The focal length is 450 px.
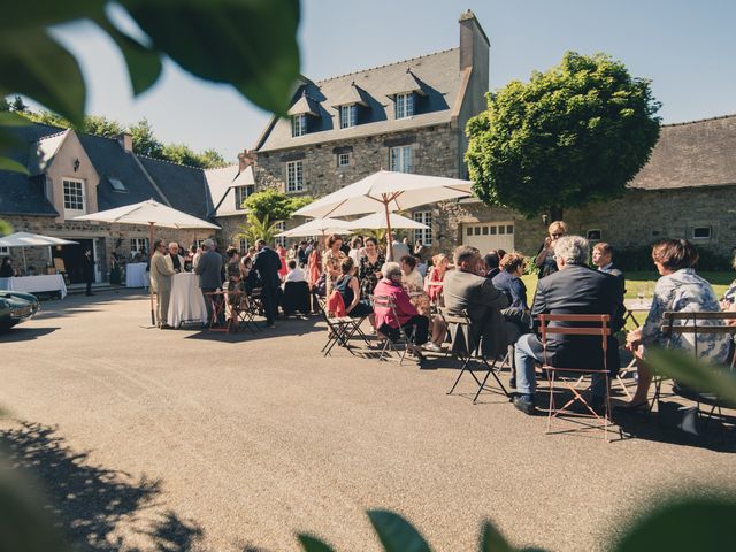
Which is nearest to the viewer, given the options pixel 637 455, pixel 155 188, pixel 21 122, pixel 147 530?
pixel 21 122

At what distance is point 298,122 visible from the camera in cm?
2480

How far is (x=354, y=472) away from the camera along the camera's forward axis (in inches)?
127

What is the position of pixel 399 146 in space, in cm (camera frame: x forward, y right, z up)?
(2238, 158, 647)

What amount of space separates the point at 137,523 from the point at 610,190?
18.8m

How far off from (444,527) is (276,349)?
15.7 feet

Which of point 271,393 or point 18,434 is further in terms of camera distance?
point 271,393

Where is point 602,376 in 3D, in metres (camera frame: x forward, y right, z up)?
(4.24, 2.22, -0.95)

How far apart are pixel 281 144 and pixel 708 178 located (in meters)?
20.3

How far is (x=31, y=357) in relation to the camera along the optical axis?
268 inches

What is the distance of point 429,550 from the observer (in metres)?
0.44

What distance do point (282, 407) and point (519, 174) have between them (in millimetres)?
15690

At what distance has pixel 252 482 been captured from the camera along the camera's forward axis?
312 cm

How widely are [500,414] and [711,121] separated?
2275 centimetres

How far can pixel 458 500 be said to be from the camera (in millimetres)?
2867

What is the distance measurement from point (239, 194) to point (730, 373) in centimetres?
2942

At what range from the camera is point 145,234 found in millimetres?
23516

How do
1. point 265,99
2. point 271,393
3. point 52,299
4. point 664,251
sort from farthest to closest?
point 52,299 > point 271,393 > point 664,251 > point 265,99

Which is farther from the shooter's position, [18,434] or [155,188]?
[155,188]

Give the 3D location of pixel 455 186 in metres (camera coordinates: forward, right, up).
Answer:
(8.01, 1.57, 1.59)

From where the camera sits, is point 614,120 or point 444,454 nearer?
point 444,454

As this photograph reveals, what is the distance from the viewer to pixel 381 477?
10.3 ft

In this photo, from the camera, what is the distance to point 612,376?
13.5 feet
